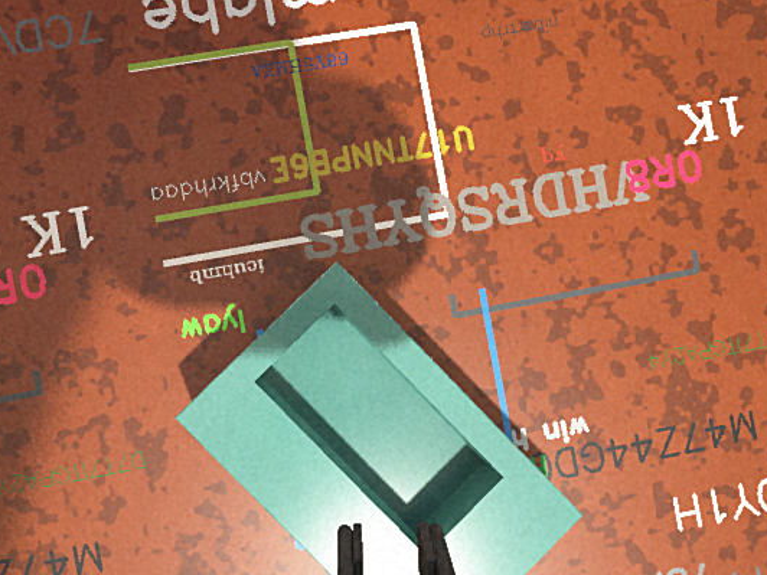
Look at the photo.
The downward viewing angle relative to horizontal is 84°.
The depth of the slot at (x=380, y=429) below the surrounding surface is 29 millimetres.
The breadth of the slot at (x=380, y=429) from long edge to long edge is 39 millimetres.
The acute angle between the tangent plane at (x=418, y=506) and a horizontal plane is 0°.
